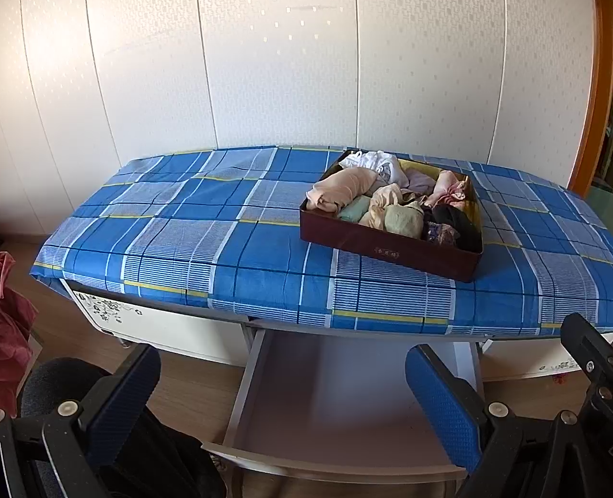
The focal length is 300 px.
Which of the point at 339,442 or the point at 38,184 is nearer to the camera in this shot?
the point at 339,442

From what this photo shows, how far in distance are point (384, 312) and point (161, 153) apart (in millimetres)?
837

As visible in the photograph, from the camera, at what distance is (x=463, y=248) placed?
0.39 m

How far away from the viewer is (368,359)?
0.60 meters

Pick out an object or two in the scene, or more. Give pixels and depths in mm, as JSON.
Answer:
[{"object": "dark red shallow box", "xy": [390, 255], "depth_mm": 418}, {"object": "pale drawer", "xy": [332, 394], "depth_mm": 539}]

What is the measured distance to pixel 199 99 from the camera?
72.8 cm

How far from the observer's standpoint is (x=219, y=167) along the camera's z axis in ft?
2.30

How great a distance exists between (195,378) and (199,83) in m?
0.83

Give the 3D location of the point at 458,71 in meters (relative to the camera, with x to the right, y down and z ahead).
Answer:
(0.409, -0.464, 0.595)

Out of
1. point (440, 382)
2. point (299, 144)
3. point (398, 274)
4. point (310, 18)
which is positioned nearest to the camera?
point (440, 382)

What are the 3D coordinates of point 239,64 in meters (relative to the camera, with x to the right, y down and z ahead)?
(-0.166, -0.493, 0.659)

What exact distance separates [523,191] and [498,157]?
14.8 centimetres

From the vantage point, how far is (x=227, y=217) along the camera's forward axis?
0.53 metres

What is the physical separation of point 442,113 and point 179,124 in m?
0.76

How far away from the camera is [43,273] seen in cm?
46.9

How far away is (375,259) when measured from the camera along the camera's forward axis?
433mm

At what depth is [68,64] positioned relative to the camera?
0.62 meters

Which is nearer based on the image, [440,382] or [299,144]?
[440,382]
